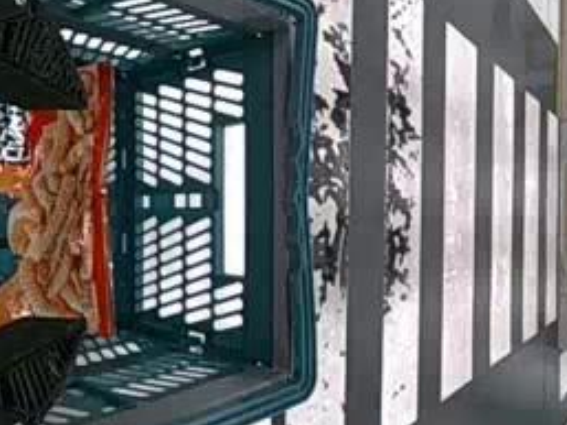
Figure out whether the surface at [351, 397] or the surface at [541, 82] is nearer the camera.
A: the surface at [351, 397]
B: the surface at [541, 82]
A
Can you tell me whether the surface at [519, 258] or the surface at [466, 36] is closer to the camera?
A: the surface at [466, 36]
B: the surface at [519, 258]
A
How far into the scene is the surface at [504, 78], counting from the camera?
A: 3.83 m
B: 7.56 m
A
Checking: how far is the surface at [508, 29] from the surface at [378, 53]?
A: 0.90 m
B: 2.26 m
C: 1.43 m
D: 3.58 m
B
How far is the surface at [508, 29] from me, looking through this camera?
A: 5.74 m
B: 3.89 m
B
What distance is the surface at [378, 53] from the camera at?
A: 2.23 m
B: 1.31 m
A
